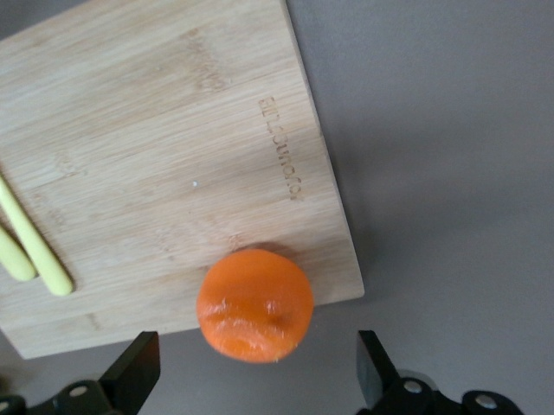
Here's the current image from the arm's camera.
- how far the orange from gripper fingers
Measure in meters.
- approx 0.033 m
